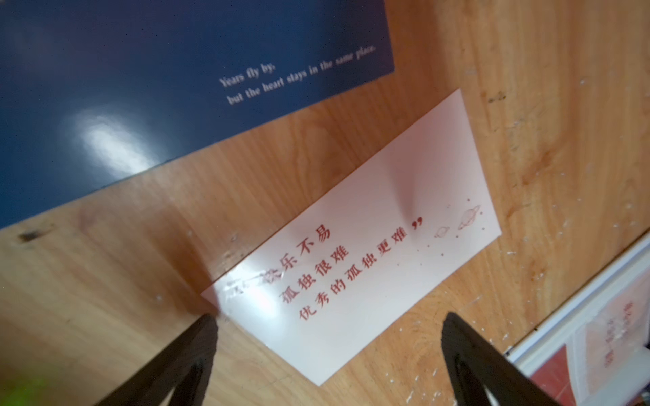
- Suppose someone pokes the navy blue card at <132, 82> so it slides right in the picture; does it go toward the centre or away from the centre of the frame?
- toward the centre
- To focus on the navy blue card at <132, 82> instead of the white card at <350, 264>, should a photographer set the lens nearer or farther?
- nearer
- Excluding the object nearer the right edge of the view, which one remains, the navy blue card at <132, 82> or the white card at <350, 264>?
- the navy blue card
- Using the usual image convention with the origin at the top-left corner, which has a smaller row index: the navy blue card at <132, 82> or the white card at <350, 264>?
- the navy blue card
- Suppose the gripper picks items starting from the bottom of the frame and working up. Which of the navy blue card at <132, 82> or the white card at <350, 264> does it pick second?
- the navy blue card
